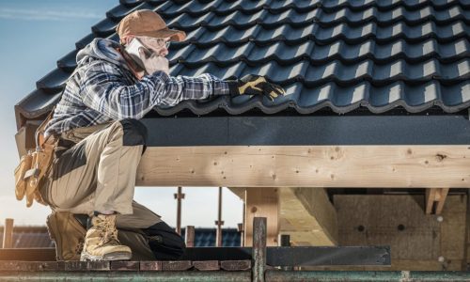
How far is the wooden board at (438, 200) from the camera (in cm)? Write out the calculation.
Endpoints: (437, 188), (437, 215)
Actual span ~ 24.1 cm
Span in pixels = 215 - 188 = 27 px
Focal length ~ 1490 px
Depth = focal length * actual span / span in pixels = 1490 * 24.1 / 27 = 1330.0 cm
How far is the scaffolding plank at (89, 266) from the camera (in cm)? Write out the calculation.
Endpoints: (64, 266), (110, 266)
Actual span ~ 22.4 cm
Span in pixels = 110 - 64 = 46 px
Depth = focal length * actual span / span in pixels = 1490 * 22.4 / 46 = 725.6 cm
